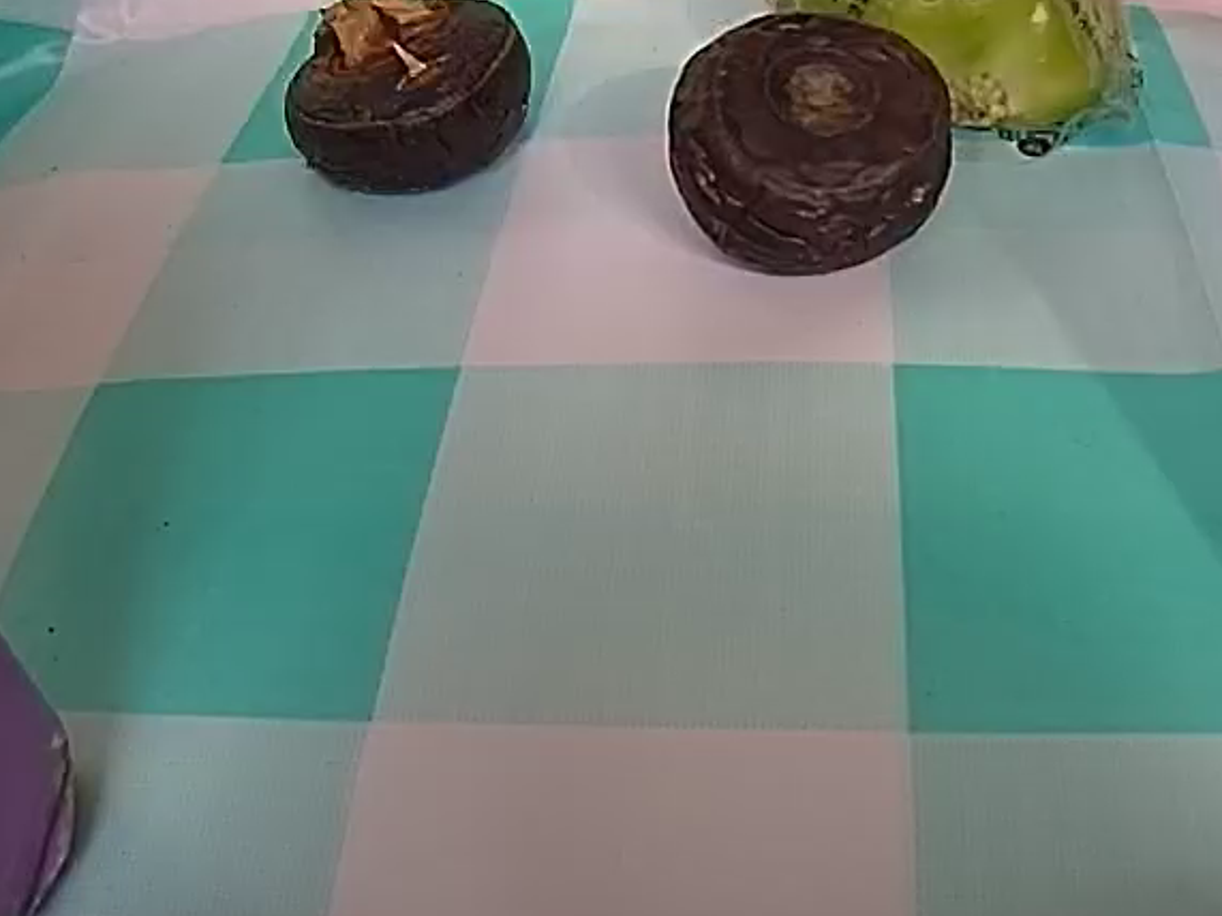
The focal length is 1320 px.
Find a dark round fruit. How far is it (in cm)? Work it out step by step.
Location: (807, 125)
Opposite edges: (670, 143), (949, 143)
Size in pixels = 949 - 670 = 279 px
True size: about 3.8 cm
Distance = focal length * true size / size in pixels = 1320 * 3.8 / 279 = 18.0 cm
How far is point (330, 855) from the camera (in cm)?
12.8
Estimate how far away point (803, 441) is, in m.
0.161
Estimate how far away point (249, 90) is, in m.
0.220
